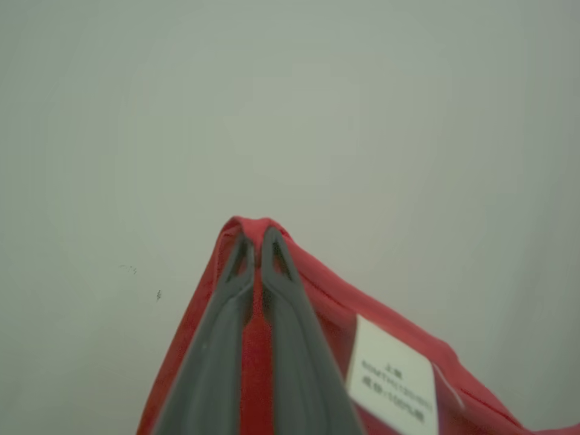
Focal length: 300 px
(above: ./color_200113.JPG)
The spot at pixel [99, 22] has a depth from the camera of 33.5 cm.
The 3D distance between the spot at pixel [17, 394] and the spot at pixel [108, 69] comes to 35.5 cm.
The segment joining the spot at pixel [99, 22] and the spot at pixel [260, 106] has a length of 22.4 cm.
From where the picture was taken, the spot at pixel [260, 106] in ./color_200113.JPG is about 40.6 cm away.
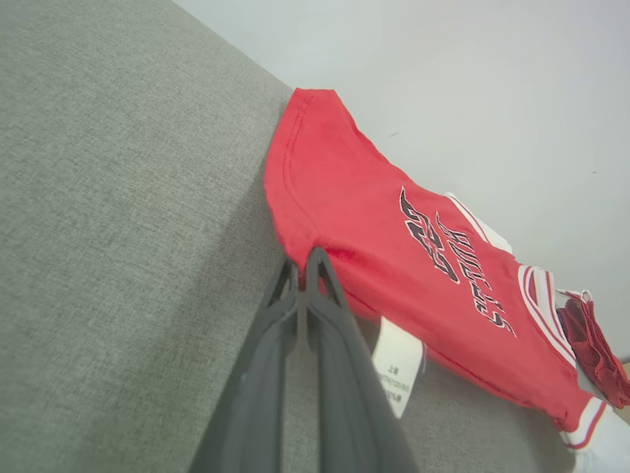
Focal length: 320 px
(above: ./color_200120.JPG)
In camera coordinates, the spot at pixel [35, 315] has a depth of 10.5 cm.
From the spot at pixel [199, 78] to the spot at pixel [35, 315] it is 21.2 cm.
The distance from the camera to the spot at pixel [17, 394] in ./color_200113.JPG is 20.7 cm.
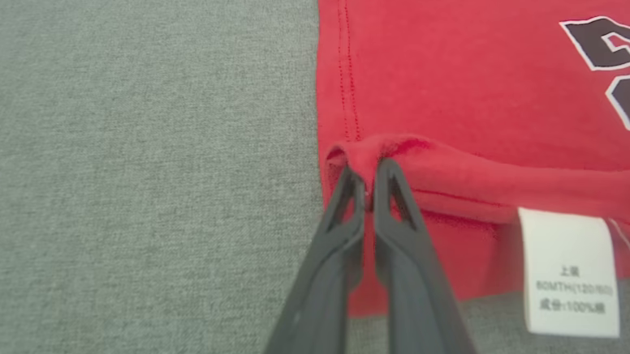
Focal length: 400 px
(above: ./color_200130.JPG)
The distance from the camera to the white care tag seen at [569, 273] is 10.0 cm.
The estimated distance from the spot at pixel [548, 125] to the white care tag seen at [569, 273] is 9.9 cm.
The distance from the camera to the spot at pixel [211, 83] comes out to 19.7 cm.
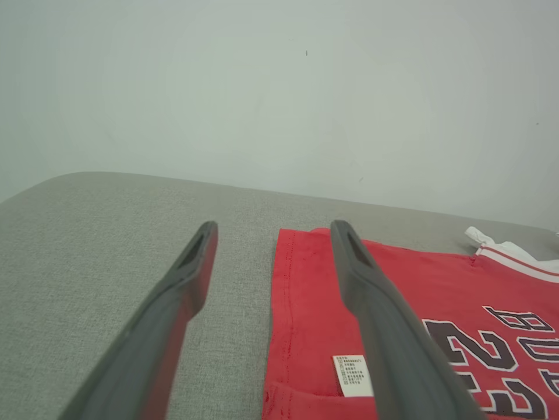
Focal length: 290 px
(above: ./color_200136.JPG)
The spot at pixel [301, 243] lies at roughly 31.8 cm from the camera.
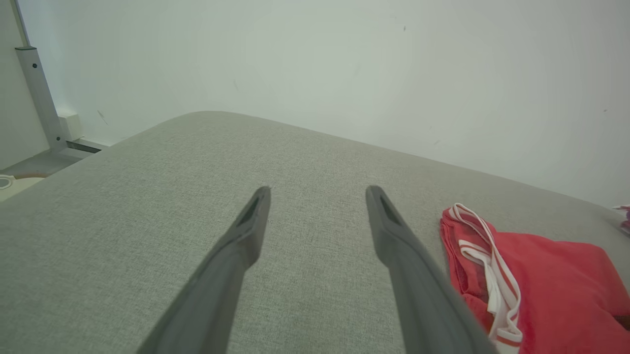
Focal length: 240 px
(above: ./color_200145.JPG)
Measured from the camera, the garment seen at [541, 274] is 21.7 cm away.
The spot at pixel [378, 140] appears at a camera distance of 68.1 cm.
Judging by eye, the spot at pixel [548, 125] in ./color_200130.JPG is 17.4 cm from the camera.
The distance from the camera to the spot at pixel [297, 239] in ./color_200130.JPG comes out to 15.3 cm.
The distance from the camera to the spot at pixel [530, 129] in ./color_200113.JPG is 51.2 cm.
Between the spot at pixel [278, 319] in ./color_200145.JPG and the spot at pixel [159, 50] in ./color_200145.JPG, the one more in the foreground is the spot at pixel [278, 319] in ./color_200145.JPG.
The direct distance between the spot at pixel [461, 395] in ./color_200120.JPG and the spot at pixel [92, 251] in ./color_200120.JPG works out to 24.9 cm.
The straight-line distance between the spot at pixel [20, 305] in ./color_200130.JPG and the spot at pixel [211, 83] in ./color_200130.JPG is 11.6 cm.
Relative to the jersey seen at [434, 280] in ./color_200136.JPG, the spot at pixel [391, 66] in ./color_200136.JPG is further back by 27.9 cm.
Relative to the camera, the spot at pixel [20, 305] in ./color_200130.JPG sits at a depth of 14.8 cm.
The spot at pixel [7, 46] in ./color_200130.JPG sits 22.8 cm from the camera.
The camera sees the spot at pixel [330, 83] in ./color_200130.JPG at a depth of 18.9 cm.
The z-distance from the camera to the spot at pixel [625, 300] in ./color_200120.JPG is 93.0 cm.
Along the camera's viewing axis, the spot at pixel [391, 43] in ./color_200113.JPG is 45.0 cm out.
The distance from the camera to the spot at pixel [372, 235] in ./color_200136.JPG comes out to 40.0 cm.
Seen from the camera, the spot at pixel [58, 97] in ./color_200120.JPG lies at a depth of 15.6 cm.
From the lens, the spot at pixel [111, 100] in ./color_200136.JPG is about 58.7 cm away.
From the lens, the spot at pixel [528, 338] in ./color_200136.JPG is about 26.7 cm away.
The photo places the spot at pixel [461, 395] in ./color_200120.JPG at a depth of 22.7 cm.
